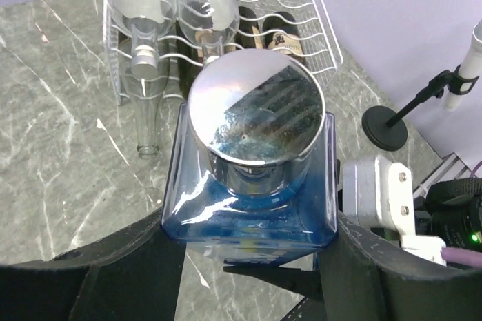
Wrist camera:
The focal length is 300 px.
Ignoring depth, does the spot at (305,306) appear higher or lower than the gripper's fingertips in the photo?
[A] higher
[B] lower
B
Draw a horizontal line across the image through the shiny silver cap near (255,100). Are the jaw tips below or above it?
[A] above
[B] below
B
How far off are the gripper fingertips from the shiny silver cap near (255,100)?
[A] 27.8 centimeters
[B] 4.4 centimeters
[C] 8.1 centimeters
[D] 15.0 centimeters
C
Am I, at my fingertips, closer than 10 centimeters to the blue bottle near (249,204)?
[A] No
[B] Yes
B
